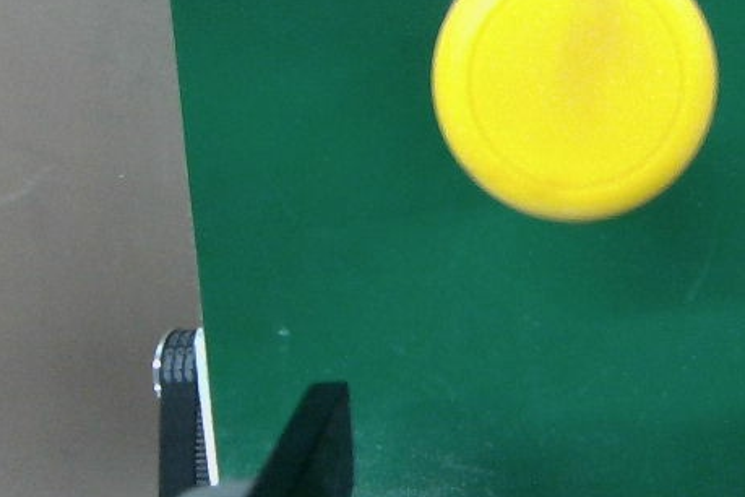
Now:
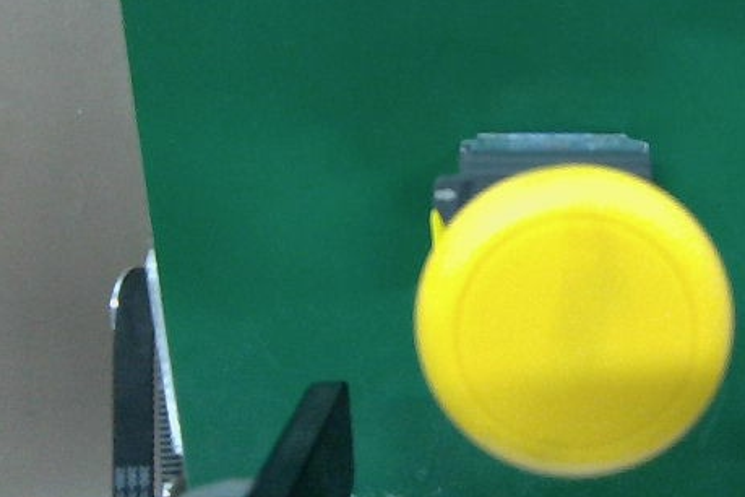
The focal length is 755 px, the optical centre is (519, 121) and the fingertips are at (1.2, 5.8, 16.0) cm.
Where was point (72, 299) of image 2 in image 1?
[110, 349]
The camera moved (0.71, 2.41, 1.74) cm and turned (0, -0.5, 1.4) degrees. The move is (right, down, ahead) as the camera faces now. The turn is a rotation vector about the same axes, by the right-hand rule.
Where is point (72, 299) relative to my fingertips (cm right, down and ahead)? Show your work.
In image 1: (110, 349)
Lens distortion: small
With the camera's turn undone = (110, 349) rotated by (0, 0.5, -1.4) degrees = (124, 358)
Parallax in y = 358 - 299 = 59 px
Pixels from centre = 358 - 121 = 237 px
Depth = (focal length * move down - pixels from centre * move ahead) / parallax = (755 * 2.41 - 237 * 1.74) / 59 = (1819.55 - 412.38) / 59 = 1407.17 / 59 = 23.9 cm
Right of the camera = (x - centre x) * depth / focal length = (72 - 519) * 23.9 / 755 = -14.2 cm
Down from the camera = (y - centre y) * depth / focal length = (299 - 121) * 23.9 / 755 = 5.6 cm
From the fingertips = (right, down, depth) - fingertips = (-14.2, 5.6, 23.9) - (1.2, 5.8, 16.0) = (-15.4, -0.2, 7.9) cm
Would closing now pinch that exact spot? no
